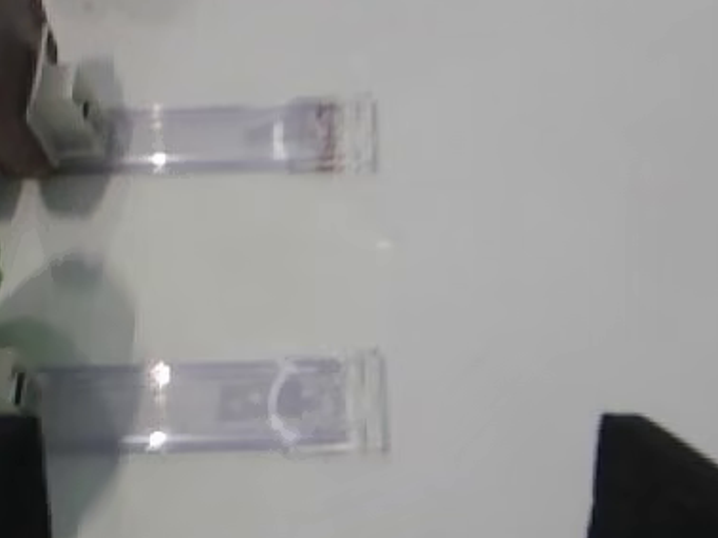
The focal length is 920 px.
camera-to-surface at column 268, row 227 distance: 38.4 cm
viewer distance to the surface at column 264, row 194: 39.2 cm
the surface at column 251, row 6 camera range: 44.8 cm
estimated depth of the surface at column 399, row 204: 38.7 cm
